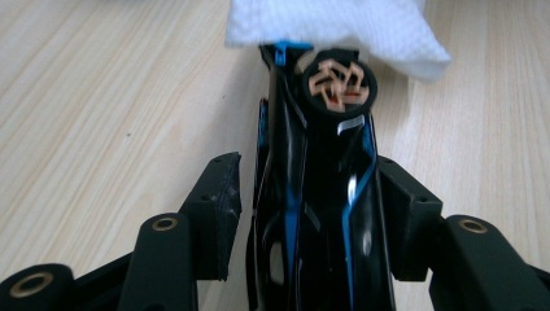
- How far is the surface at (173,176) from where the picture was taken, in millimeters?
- 141 mm
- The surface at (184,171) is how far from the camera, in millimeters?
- 141 mm
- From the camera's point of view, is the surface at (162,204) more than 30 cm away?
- No
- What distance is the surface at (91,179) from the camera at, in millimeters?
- 143 mm
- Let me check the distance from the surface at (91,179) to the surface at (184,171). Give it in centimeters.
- 4.9 cm
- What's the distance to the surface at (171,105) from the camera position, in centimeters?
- 15.6 cm
